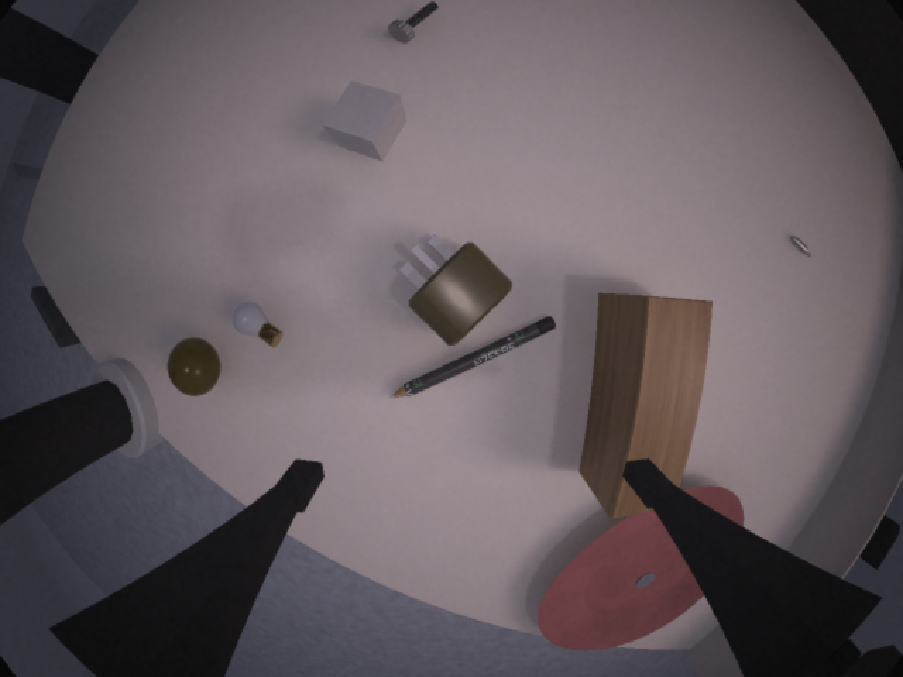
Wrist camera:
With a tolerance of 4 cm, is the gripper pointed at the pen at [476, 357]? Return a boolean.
true

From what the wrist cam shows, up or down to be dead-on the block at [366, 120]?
up

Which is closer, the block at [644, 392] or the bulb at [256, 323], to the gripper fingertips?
block

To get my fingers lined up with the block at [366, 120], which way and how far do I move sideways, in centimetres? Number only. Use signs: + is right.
-6

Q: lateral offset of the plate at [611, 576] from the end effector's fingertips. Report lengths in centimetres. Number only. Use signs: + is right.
13

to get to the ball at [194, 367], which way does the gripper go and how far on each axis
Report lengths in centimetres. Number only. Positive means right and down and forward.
-17, -2, 7

